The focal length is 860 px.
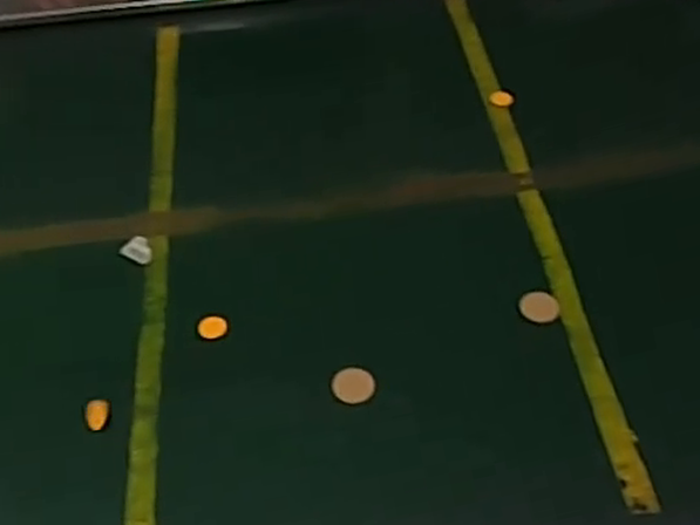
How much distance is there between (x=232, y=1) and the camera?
1.090 metres

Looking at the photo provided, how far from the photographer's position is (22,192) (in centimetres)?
111.7

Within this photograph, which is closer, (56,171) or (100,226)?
(100,226)

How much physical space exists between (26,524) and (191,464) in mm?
135

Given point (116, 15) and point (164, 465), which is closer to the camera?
point (164, 465)

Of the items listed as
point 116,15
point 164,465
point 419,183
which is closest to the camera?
point 164,465

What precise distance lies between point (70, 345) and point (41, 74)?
50.2cm

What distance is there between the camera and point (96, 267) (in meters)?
0.781

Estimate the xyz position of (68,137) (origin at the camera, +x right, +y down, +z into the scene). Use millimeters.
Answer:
(-363, -161, 1110)

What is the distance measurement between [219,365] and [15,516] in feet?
0.635

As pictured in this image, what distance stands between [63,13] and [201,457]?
25.71 inches

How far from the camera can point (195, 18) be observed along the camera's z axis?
1.075 metres

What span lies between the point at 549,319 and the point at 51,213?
69.9 centimetres

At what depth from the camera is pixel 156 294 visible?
0.756 m

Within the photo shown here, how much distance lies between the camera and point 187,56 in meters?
1.048

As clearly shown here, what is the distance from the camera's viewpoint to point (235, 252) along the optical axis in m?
0.782

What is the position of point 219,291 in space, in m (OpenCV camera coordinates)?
(-0.114, 0.025, 0.752)

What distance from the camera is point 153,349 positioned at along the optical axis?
0.716 m

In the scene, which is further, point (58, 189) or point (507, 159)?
point (58, 189)

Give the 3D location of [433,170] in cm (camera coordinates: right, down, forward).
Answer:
(8.2, -9.1, 84.6)

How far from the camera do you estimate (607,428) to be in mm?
647

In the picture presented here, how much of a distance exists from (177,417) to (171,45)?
0.519 m

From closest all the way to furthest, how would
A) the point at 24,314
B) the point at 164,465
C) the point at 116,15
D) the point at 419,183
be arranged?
1. the point at 164,465
2. the point at 24,314
3. the point at 419,183
4. the point at 116,15
